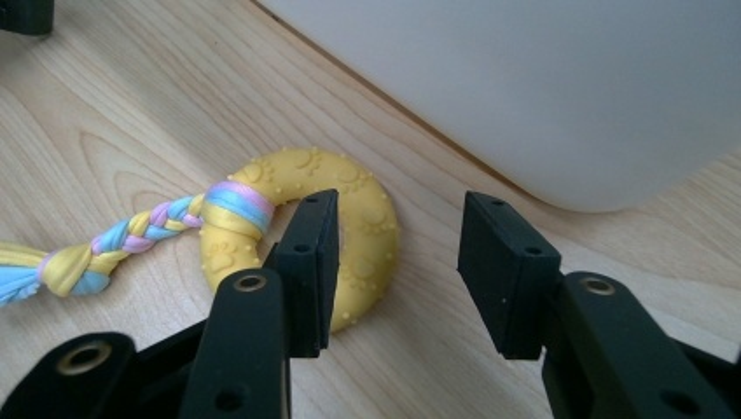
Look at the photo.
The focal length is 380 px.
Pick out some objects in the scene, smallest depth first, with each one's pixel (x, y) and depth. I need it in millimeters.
1. white plastic container: [600, 105], 93 mm
2. yellow ring rope toy: [235, 213], 136 mm

